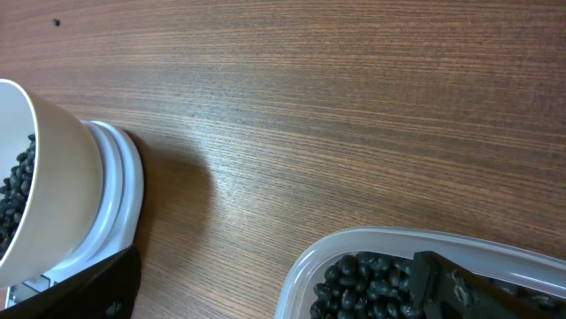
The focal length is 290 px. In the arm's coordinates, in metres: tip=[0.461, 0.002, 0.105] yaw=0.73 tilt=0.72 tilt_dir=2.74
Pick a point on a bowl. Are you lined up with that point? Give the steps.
Bowl: at (65, 190)
Where the gripper would land if lowered vertically: (311, 251)
Offset right in the image ≈ -0.177 m
Offset up in the image ≈ 0.033 m
Image right, in the arm's axes = (cos(yaw), sin(yaw)) = (cos(0.73), sin(0.73)) = (0.745, 0.667)
Image up, in the arm's axes = (-sin(yaw), cos(yaw)) = (-0.667, 0.745)
Move = offset right · image right + offset up · image up = -0.177 · (0.745, 0.667) + 0.033 · (-0.667, 0.745) = (-0.154, -0.093) m
Target = tip + move = (0.461, 0.002) + (-0.154, -0.093) = (0.307, -0.091) m
Distance to move = √((-0.154)² + (-0.093)²) = 0.180 m
Lined up (within 0.02 m)? 0.180 ≥ 0.02, so no
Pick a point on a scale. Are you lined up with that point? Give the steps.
Scale: at (109, 238)
Where the gripper would land if lowered vertically: (311, 251)
Offset right in the image ≈ -0.197 m
Offset up in the image ≈ -0.003 m
Image right, in the arm's axes = (cos(yaw), sin(yaw)) = (cos(0.73), sin(0.73)) = (0.745, 0.667)
Image up, in the arm's axes = (-sin(yaw), cos(yaw)) = (-0.667, 0.745)
Move = offset right · image right + offset up · image up = -0.197 · (0.745, 0.667) + (-0.003) · (-0.667, 0.745) = (-0.145, -0.134) m
Target = tip + move = (0.461, 0.002) + (-0.145, -0.134) = (0.316, -0.132) m
Distance to move = √((-0.145)² + (-0.134)²) = 0.197 m
Lined up (within 0.02 m)? 0.197 ≥ 0.02, so no
